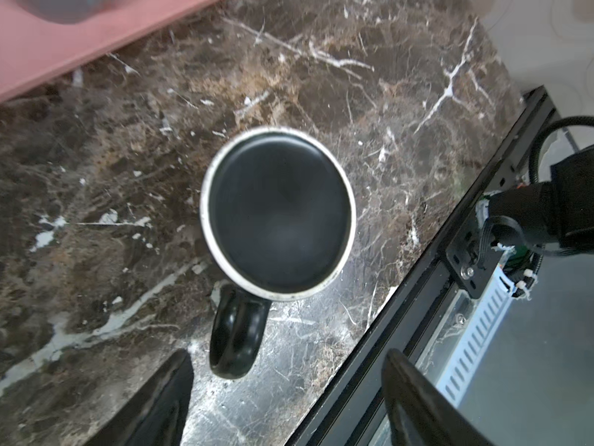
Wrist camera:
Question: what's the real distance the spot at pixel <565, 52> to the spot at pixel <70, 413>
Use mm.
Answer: Close to 733 mm.

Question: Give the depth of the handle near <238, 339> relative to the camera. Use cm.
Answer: Roughly 11.7 cm.

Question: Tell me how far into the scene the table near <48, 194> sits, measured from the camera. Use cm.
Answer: Approximately 15.6 cm.

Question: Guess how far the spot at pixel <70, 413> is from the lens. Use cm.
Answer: Roughly 14.5 cm.

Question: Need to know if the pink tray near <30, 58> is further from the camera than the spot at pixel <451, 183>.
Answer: no

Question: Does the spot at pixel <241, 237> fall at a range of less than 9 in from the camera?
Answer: yes

